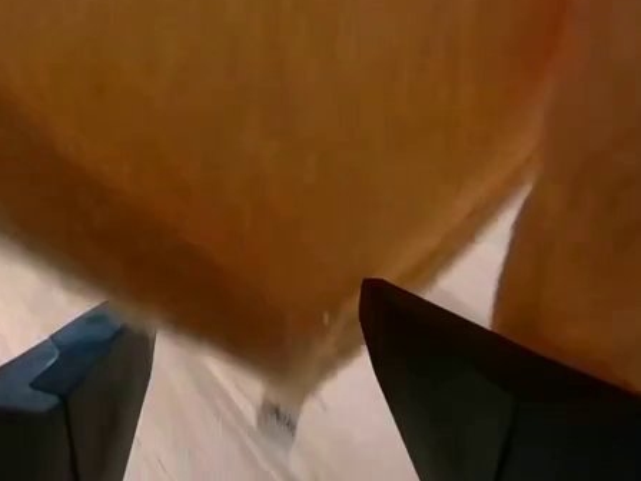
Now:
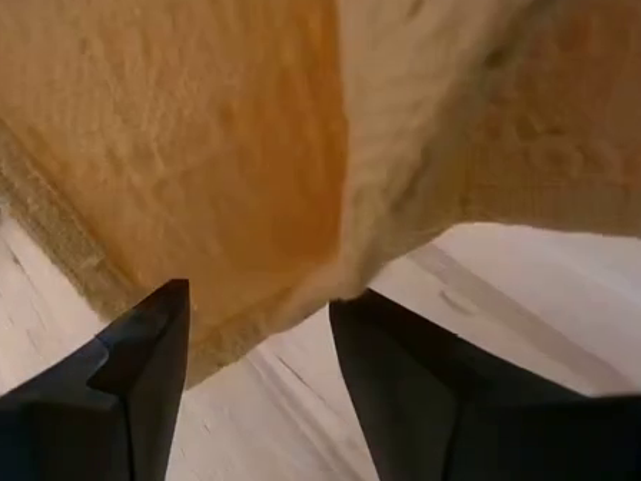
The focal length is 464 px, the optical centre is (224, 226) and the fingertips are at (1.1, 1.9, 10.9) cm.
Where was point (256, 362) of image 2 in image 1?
[218, 396]
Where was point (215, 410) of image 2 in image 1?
[174, 448]
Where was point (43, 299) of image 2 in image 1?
out of view
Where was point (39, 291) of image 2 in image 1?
out of view
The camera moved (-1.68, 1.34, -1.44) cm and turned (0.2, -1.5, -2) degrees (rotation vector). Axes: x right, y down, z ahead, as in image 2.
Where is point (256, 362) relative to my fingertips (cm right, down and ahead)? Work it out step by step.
In image 1: (218, 396)
Lens distortion: small
Without the rotation = (218, 396) rotated by (-0.2, 1.5, 2) degrees = (224, 398)
Parallax in y = 398 - 362 = 36 px
Pixels from centre = 398 - 226 = 172 px
Depth = (focal length * move down - pixels from centre * move ahead) / parallax = (464 * 1.34 - 172 * (-1.44)) / 36 = (621.76 - (-247.68)) / 36 = 869.44 / 36 = 24.2 cm
Right of the camera = (x - centre x) * depth / focal length = (256 - 224) * 24.2 / 464 = 1.7 cm
Down from the camera = (y - centre y) * depth / focal length = (362 - 226) * 24.2 / 464 = 7.1 cm
Offset = (right, down, depth) - fingertips = (1.7, 7.1, 24.2) - (1.1, 1.9, 10.9) = (0.6, 5.2, 13.3) cm
Between the fingers? no
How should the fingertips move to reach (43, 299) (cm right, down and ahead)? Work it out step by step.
In image 1: out of view, so can't triangulate
Depth ≈ 30.7 cm
Right of the camera = (x - centre x) * depth / focal length = (43 - 224) * 30.7 / 464 = -12.0 cm
Down from the camera = (y - centre y) * depth / focal length = (299 - 226) * 30.7 / 464 = 4.8 cm
Offset = (right, down, depth) - fingertips = (-12.0, 4.8, 30.7) - (1.1, 1.9, 10.9) = (-13.1, 2.9, 19.8) cm
Between the fingers? no
